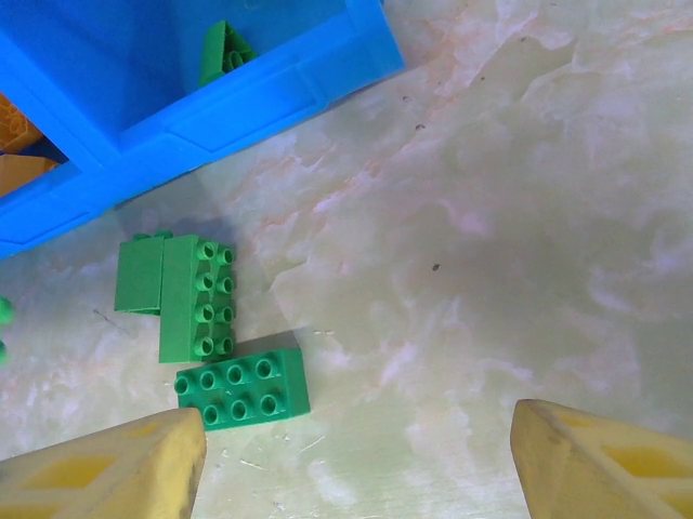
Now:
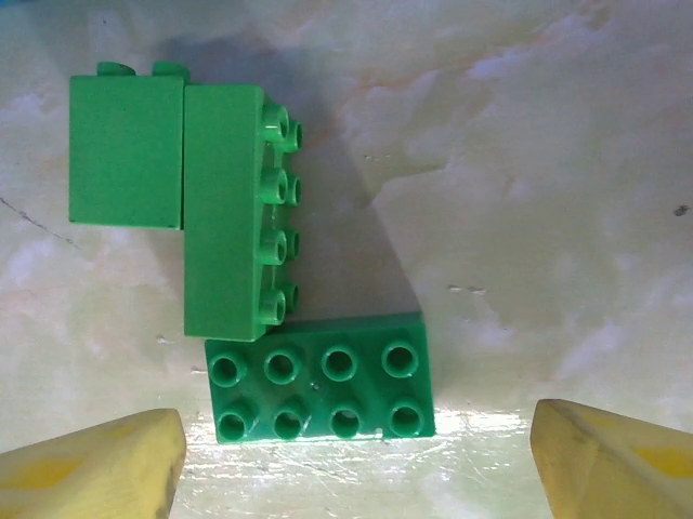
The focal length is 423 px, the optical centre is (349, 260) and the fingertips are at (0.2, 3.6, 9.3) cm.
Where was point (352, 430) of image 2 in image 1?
[242, 415]
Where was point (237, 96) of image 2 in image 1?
[185, 240]
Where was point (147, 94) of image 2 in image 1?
[148, 246]
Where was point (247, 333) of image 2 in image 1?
[186, 358]
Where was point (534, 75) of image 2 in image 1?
[346, 205]
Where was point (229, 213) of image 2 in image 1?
[179, 296]
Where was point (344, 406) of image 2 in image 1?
[239, 399]
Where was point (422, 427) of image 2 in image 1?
[277, 409]
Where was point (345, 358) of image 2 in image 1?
[238, 371]
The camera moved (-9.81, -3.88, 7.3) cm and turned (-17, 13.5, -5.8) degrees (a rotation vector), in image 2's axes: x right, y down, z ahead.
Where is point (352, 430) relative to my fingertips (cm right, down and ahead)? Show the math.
In image 1: (242, 415)
Lens distortion: small
With the camera's turn undone = (242, 415) rotated by (17, -13.5, 5.8) degrees = (127, 274)
Disparity in x = 127 - 352 = -225 px
Pixels from centre = 127 - 349 = -222 px
Depth = (focal length * move right - pixels from centre * move ahead) / disparity = (423 * (-9.81) - (-222) * 7.3) / (-225) = (-4149.63 - (-1620.6)) / (-225) = -2529.03 / (-225) = 11.2 cm
Right of the camera = (x - centre x) * depth / focal length = (352 - 349) * 11.2 / 423 = 0.1 cm
Down from the camera = (y - centre y) * depth / focal length = (430 - 260) * 11.2 / 423 = 4.5 cm
Offset = (right, down, depth) - fingertips = (0.1, 4.5, 11.2) - (0.2, 3.6, 9.3) = (-0.1, 0.9, 1.9) cm
Is that point where the fingertips would close? maybe
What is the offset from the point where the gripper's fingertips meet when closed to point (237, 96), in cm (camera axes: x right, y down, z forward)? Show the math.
In image 1: (185, 240)
Lens distortion: small
With the camera's turn undone = (185, 240) rotated by (17, -13.5, 5.8) degrees = (48, 69)
Disparity in x = 48 - 237 = -189 px
Pixels from centre = 48 - 349 = -301 px
Depth = (focal length * move right - pixels from centre * move ahead) / disparity = (423 * (-9.81) - (-301) * 7.3) / (-189) = (-4149.63 - (-2197.3)) / (-189) = -1952.33 / (-189) = 10.3 cm
Right of the camera = (x - centre x) * depth / focal length = (237 - 349) * 10.3 / 423 = -2.7 cm
Down from the camera = (y - centre y) * depth / focal length = (96 - 260) * 10.3 / 423 = -4.0 cm
Offset = (right, down, depth) - fingertips = (-2.7, -4.0, 10.3) - (0.2, 3.6, 9.3) = (-2.9, -7.6, 1.0) cm
Is that point where the fingertips would close? no
